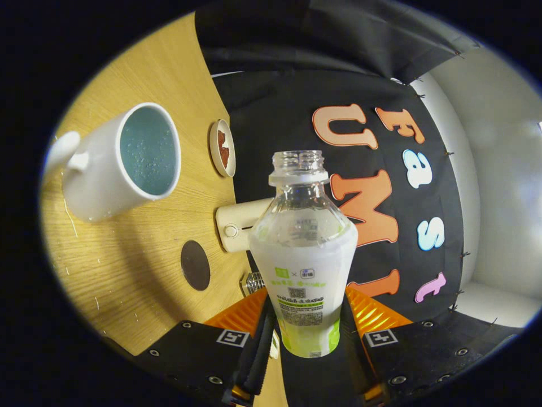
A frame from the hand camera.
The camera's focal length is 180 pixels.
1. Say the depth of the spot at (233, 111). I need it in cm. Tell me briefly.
Around 76.7 centimetres.
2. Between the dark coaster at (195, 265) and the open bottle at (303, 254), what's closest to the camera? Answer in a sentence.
That's the open bottle.
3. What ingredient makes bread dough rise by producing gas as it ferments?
Yeast
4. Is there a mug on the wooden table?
Yes, there is.
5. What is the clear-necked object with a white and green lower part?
It is a plastic bottle.
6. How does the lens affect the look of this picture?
It is a wide fisheye view, with curved distortion and black areas around the edges.
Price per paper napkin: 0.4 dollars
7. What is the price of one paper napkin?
One paper napkin costs 0.4 dollars.
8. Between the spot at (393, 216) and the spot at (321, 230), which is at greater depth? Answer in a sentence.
The spot at (393, 216) is deeper.
